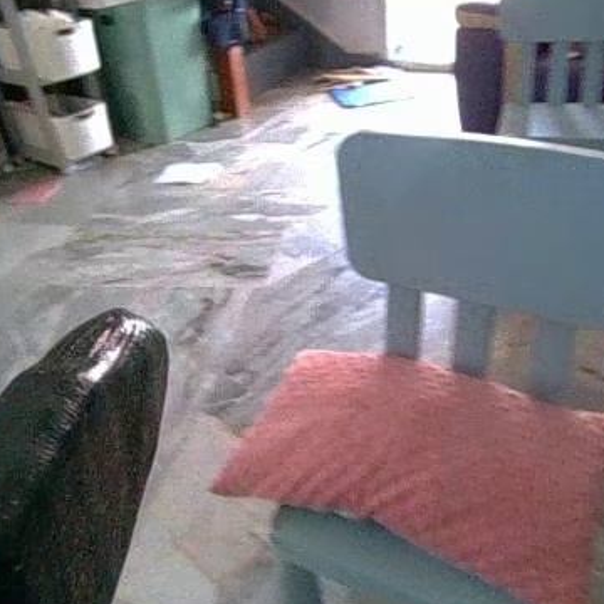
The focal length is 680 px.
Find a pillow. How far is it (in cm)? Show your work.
Location: (443, 465)
Endpoints: (273, 397), (597, 527)
Apparent size = sqrt((597 - 273)^2 + (527 - 397)^2) = 349 px
Actual size ≈ 38.2 cm
Depth = focal length * actual size / apparent size = 680 * 38.2 / 349 = 74.4 cm
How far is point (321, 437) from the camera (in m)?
0.74
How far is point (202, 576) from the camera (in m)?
1.01
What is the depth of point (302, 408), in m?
0.79
